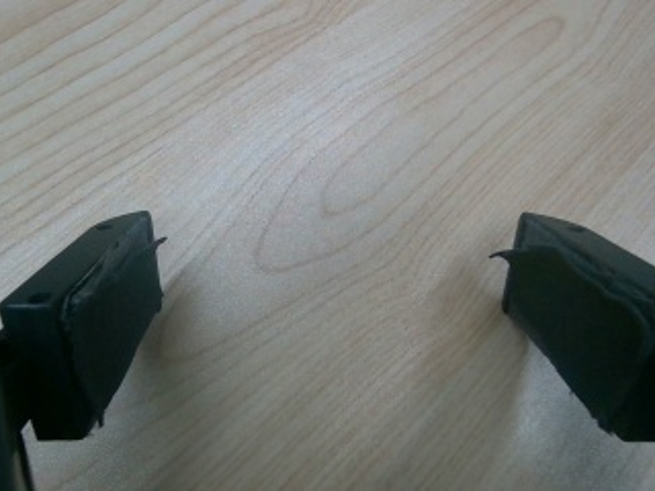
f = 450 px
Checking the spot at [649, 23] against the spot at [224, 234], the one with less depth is the spot at [224, 234].
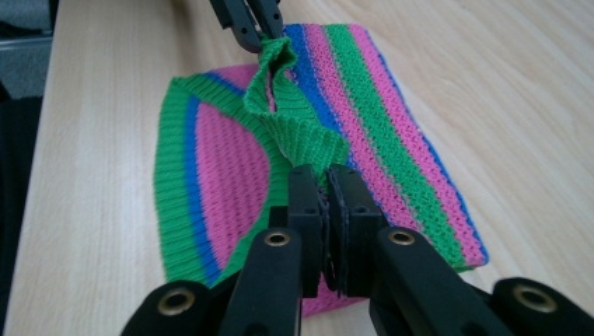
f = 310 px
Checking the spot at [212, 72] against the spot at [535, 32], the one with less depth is the spot at [212, 72].
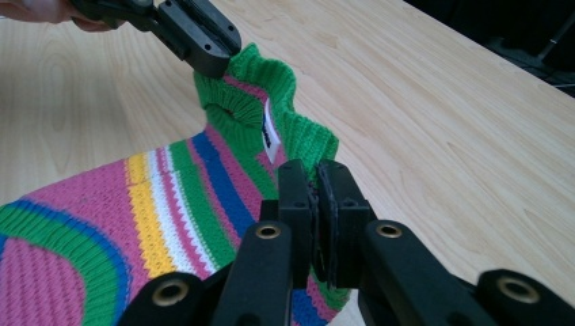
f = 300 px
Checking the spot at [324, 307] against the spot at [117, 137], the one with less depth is the spot at [324, 307].
